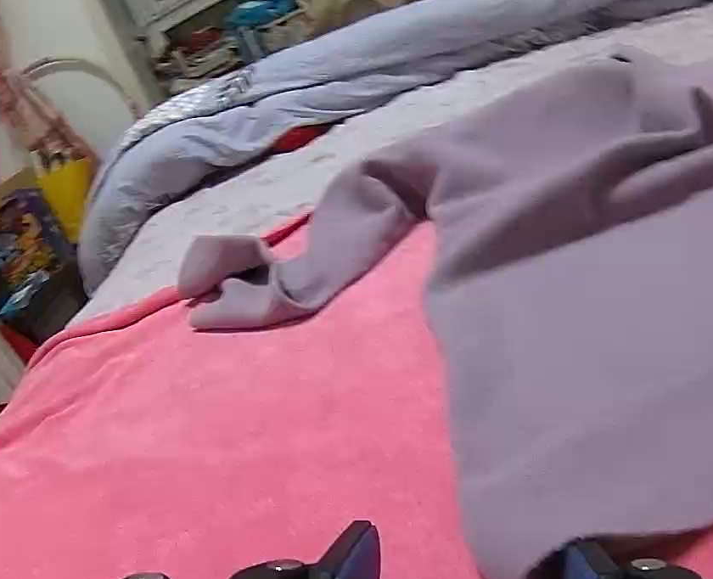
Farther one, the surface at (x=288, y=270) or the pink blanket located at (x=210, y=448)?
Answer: The surface at (x=288, y=270) is further.
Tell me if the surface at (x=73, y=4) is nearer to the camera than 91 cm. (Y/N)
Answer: N.
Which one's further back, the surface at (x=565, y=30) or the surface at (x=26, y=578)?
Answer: The surface at (x=565, y=30).
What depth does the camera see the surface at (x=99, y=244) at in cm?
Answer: It's 109.5 cm away.
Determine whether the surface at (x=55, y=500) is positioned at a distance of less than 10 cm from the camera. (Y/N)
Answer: N.
